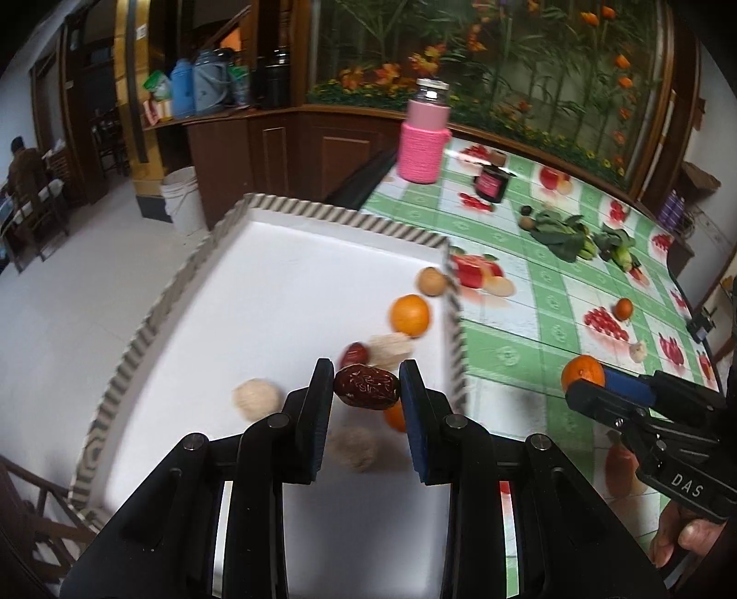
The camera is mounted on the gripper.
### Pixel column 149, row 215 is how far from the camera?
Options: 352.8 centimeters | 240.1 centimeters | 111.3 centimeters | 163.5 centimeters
163.5 centimeters

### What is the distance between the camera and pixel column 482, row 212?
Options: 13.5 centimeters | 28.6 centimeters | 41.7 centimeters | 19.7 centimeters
41.7 centimeters

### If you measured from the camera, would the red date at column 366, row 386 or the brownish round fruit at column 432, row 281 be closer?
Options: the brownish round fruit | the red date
the red date

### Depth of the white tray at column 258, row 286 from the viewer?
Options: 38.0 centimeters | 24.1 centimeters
24.1 centimeters

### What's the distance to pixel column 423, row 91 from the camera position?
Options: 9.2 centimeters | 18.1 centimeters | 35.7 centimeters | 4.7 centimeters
35.7 centimeters

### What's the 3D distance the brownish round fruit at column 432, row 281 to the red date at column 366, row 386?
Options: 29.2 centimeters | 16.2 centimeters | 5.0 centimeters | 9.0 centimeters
16.2 centimeters

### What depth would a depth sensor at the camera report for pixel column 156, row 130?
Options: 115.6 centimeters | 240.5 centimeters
115.6 centimeters

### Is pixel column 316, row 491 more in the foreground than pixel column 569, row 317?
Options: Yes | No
Yes

